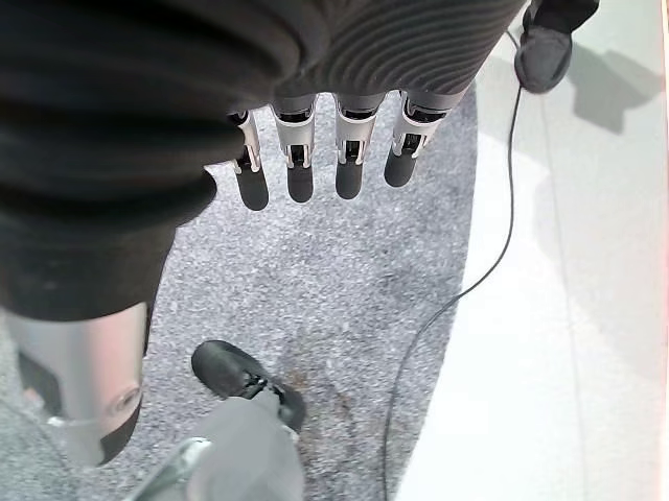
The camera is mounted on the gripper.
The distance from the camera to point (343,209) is 63.6 cm.
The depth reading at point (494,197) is 69.8 cm.
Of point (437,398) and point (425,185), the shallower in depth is point (437,398).
